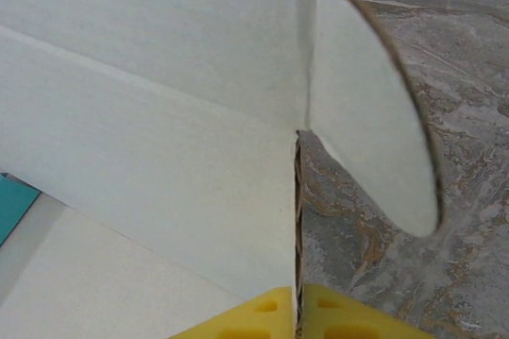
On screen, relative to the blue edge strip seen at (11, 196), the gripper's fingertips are lower.
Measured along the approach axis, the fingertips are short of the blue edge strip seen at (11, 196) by 5.1 in.
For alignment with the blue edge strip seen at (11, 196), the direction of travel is left.
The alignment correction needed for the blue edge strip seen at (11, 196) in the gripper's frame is 6.9 in to the left and 1.7 in down.
